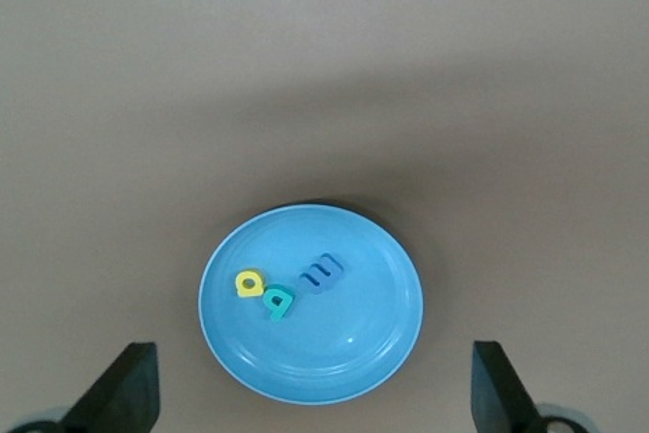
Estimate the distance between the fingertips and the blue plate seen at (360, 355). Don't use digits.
Thirty-six centimetres.

